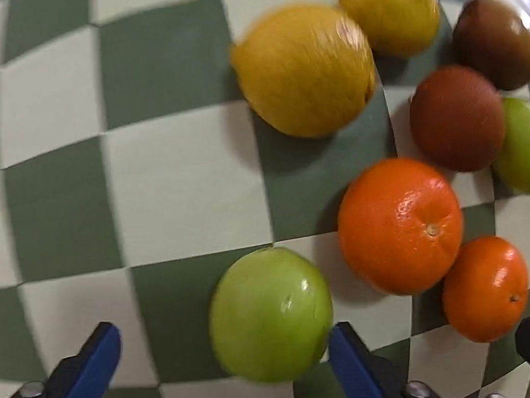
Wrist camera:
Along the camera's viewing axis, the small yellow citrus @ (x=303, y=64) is eleven centimetres out.
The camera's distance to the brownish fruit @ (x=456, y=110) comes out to eleven centimetres.
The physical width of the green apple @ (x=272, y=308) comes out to six centimetres.
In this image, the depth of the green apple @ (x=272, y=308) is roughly thirteen centimetres.
